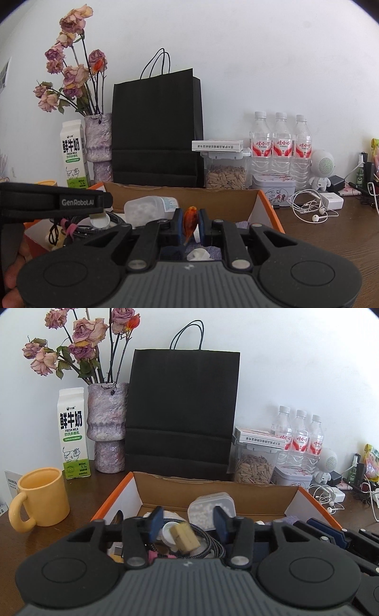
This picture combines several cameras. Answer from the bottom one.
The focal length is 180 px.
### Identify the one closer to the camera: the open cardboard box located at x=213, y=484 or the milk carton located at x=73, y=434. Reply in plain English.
Measured from the camera, the closer of the open cardboard box located at x=213, y=484 and the milk carton located at x=73, y=434 is the open cardboard box.

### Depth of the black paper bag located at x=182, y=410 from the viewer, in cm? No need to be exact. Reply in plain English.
Along the camera's viewing axis, the black paper bag located at x=182, y=410 is 39 centimeters out.

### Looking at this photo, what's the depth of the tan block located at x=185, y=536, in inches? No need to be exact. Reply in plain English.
The tan block located at x=185, y=536 lies at roughly 7 inches from the camera.

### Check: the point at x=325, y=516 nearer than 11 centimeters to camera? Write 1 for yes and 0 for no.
0

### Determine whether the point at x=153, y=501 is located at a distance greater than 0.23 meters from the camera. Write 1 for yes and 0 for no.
1

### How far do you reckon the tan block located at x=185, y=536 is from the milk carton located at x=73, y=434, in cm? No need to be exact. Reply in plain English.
In the real scene, the tan block located at x=185, y=536 and the milk carton located at x=73, y=434 are separated by 38 centimeters, point to point.

